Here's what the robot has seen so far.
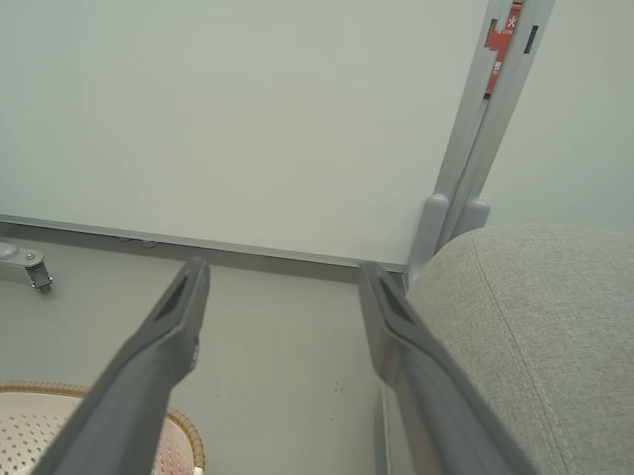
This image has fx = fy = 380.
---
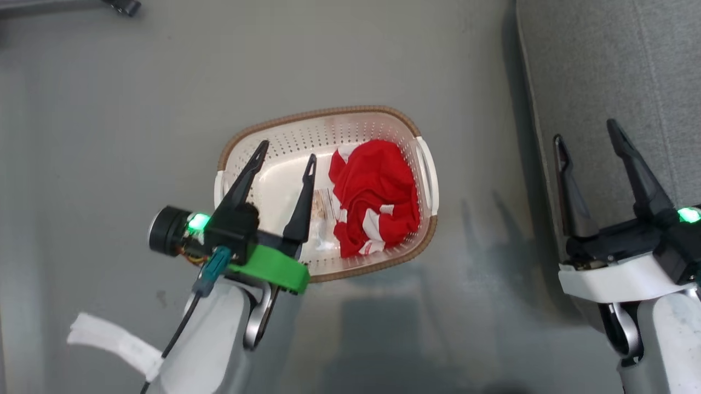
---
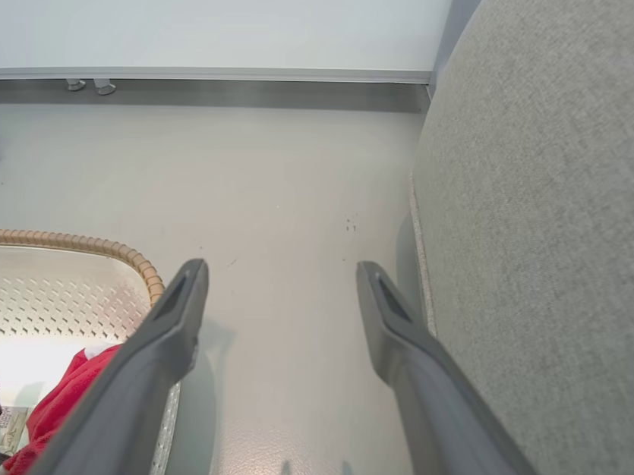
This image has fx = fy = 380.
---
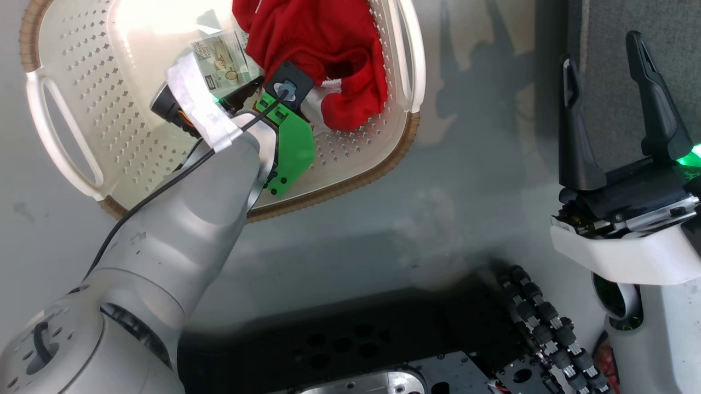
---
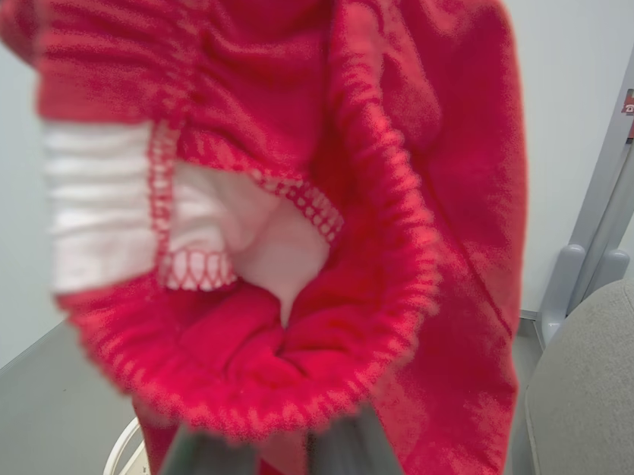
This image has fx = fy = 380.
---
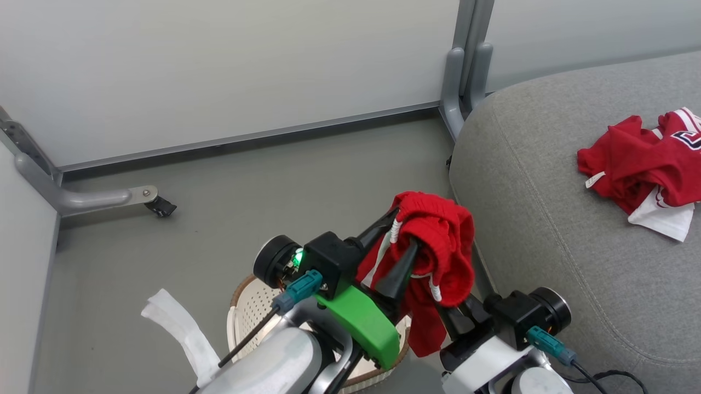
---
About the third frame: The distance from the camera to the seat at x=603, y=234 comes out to thirteen centimetres.
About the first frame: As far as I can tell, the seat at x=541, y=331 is twenty-eight centimetres from the camera.
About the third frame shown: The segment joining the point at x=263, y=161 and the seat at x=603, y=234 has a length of forty-seven centimetres.
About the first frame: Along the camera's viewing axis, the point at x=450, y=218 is seventy centimetres out.
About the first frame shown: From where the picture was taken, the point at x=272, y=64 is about fifty-seven centimetres away.
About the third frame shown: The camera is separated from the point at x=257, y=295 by forty-one centimetres.
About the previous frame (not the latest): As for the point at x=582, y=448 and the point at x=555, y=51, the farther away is the point at x=555, y=51.
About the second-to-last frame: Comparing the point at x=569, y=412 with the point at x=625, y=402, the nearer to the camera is the point at x=625, y=402.
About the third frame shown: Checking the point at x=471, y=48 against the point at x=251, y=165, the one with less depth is the point at x=471, y=48.
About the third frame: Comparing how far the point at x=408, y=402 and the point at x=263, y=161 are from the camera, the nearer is the point at x=408, y=402.
